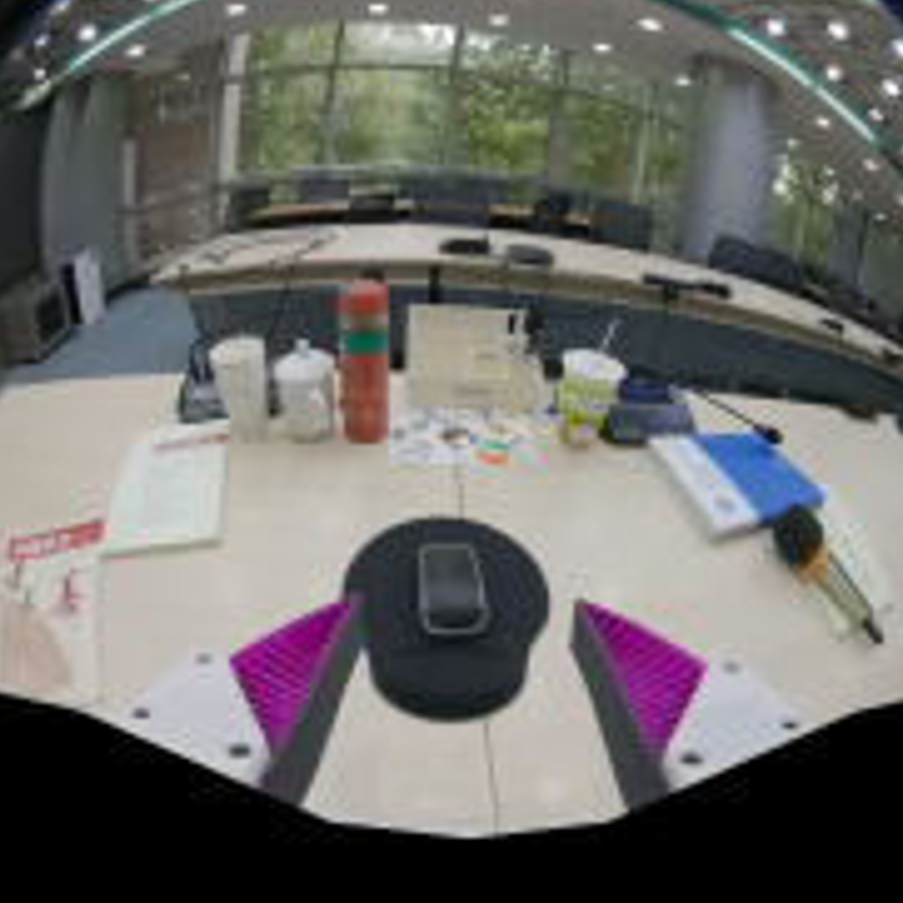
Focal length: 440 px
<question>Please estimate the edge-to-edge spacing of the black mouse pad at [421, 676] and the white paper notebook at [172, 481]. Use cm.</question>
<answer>~16 cm</answer>
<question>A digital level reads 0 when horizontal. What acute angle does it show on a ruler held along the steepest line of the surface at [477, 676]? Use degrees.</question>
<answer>~4°</answer>
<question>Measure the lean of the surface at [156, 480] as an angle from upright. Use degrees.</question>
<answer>~89°</answer>
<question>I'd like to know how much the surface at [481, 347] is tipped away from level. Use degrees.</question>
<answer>~29°</answer>
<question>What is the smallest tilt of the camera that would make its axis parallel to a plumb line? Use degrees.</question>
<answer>~52°</answer>
